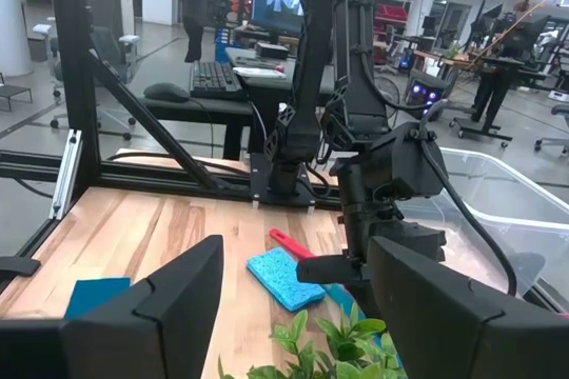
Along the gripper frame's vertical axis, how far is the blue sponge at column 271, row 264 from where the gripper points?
Down 22.3 cm.

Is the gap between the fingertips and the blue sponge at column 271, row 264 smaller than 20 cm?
Nope.

